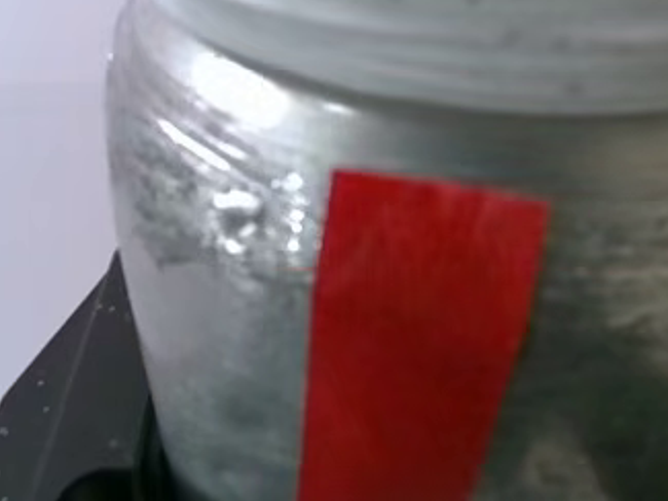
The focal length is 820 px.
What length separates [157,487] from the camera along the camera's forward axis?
6.2 cm

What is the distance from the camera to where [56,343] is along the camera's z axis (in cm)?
6.8

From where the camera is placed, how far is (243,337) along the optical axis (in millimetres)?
54

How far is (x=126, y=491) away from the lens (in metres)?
0.059

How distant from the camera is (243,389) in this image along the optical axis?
0.180 ft

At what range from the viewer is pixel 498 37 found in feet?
0.153

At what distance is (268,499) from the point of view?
0.187ft

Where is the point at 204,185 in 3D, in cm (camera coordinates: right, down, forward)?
(-0.9, -0.4, 5.4)

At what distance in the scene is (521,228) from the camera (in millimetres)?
54

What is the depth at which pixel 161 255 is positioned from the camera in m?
0.055
